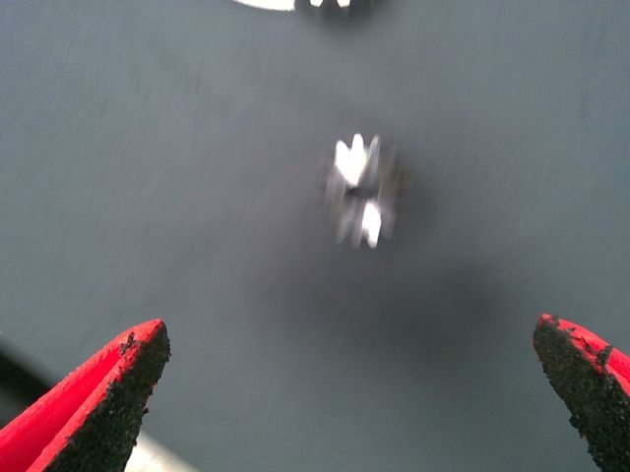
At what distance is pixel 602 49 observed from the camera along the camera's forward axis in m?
0.15

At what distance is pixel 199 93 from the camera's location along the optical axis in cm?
17.6

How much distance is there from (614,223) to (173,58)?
22.2 centimetres

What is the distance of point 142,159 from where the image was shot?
0.19 m

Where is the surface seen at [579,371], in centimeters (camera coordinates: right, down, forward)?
(5.6, 3.0, 8.1)

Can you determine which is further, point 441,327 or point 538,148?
point 441,327

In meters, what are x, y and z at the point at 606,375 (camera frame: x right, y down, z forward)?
(0.056, 0.028, 0.073)

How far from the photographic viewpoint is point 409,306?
0.678 ft

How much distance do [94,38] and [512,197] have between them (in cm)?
20.5

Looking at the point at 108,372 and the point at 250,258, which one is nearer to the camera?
the point at 108,372

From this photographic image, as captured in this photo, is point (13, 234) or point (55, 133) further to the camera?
point (13, 234)

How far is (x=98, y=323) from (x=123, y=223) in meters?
0.08

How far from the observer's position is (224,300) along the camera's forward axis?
21.9 centimetres

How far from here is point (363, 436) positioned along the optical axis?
0.827ft

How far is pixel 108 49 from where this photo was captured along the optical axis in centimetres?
16.8

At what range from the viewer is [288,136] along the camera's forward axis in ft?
0.59

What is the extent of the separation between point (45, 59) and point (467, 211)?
0.685 ft

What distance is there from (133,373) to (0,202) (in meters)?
0.19

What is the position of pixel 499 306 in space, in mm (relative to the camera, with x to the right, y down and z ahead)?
(95, 40, 201)

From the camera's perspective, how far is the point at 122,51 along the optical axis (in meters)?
0.17

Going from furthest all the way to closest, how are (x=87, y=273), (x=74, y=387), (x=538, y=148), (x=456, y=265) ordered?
(x=87, y=273) > (x=456, y=265) > (x=538, y=148) > (x=74, y=387)

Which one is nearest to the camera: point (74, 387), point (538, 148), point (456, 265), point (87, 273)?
point (74, 387)

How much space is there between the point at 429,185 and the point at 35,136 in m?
0.20
